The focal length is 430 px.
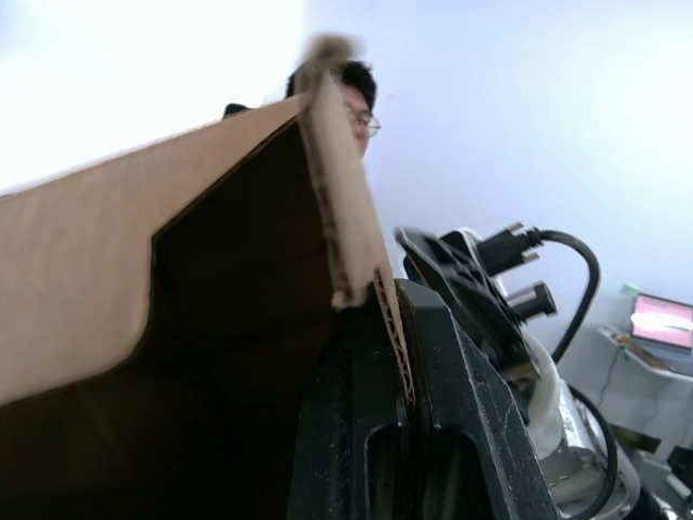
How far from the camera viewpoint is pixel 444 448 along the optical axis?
0.190ft

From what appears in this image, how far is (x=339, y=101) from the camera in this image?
74 millimetres

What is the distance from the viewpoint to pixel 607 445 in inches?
9.95

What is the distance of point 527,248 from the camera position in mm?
203

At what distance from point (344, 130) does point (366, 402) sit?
45 mm

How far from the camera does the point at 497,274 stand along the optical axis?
0.21 meters

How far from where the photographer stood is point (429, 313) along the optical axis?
73mm

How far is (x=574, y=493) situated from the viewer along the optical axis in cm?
24.5

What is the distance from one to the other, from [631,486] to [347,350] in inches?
10.81

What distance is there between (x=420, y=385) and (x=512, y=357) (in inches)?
5.13

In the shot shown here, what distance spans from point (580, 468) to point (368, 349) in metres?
0.23

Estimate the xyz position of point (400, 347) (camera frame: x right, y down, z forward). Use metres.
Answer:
(0.009, 0.014, 0.069)

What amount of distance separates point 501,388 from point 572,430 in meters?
0.21

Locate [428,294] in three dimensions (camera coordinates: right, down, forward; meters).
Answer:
(0.015, 0.006, 0.079)

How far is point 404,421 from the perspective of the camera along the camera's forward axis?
0.196ft

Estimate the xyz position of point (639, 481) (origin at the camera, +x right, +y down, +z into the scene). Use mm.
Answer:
(179, 135, 260)

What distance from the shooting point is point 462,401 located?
60mm
